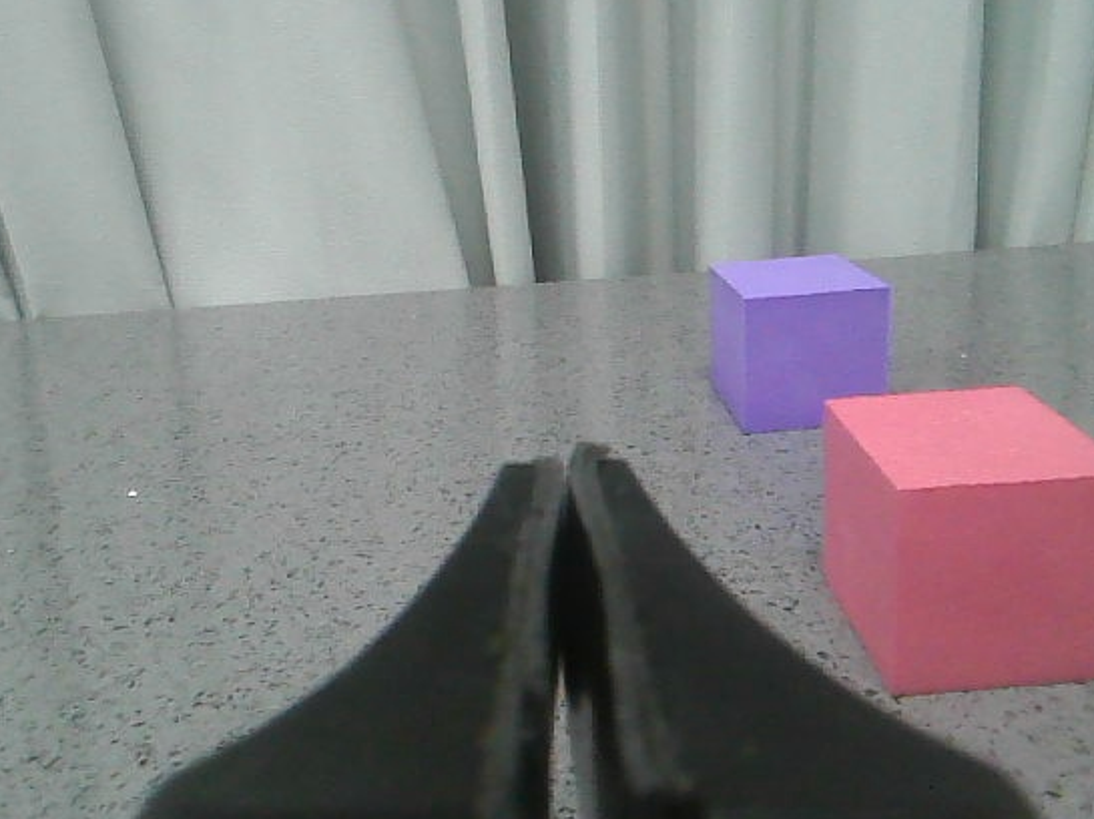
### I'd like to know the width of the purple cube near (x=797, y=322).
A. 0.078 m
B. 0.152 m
A

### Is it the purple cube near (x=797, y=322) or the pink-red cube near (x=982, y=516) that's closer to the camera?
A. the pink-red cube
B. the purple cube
A

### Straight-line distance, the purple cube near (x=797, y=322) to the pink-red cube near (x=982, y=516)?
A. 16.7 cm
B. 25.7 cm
A

